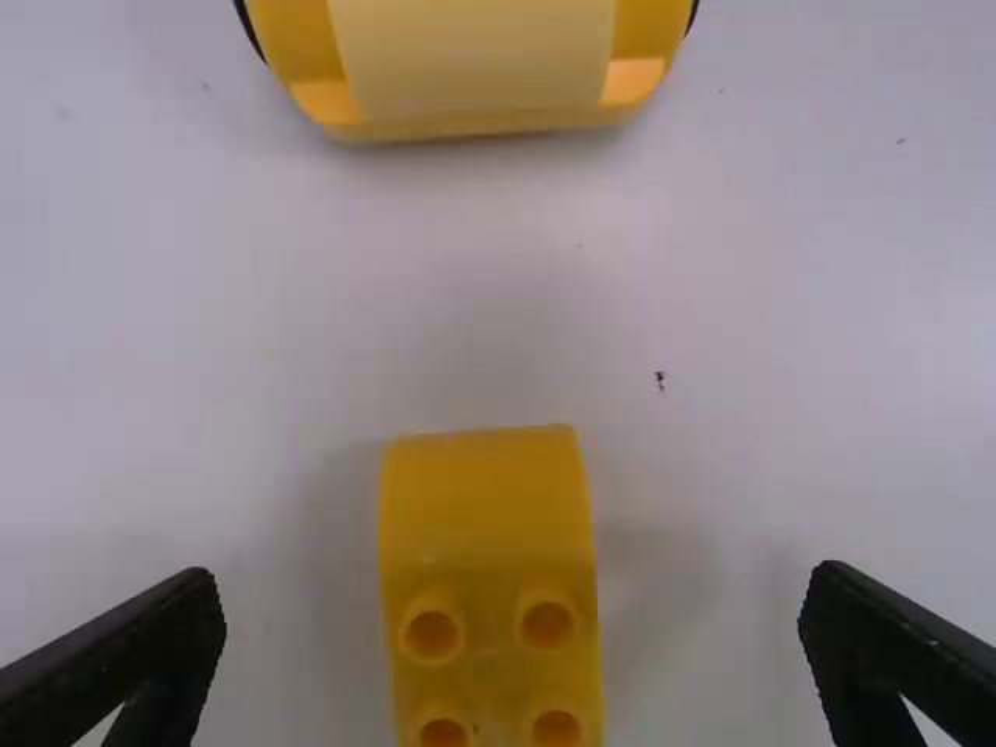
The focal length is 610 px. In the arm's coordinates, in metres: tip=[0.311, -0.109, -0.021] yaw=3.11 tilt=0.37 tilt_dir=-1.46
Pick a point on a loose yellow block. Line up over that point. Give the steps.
Loose yellow block: pixel (489, 559)
Where the gripper would land: (514, 599)
Gap right in the picture ≈ -0.002 m
Gap up in the picture ≈ 0.011 m
Picture right, in the arm's axes = (cos(yaw), sin(yaw)) = (cos(3.11), sin(3.11)) = (-1.000, 0.032)
Picture up, in the arm's axes = (-sin(yaw), cos(yaw)) = (-0.032, -1.000)
Move = gap right · picture right + gap up · picture up = -0.002 · (-1.000, 0.032) + 0.011 · (-0.032, -1.000) = (0.002, -0.011) m
New position = tip + move = (0.311, -0.109) + (0.002, -0.011) = (0.313, -0.120) m
Distance to move = √(0.002² + (-0.011)²) = 0.011 m
Already lined up (within 0.02 m)? 0.011 < 0.02, so yes
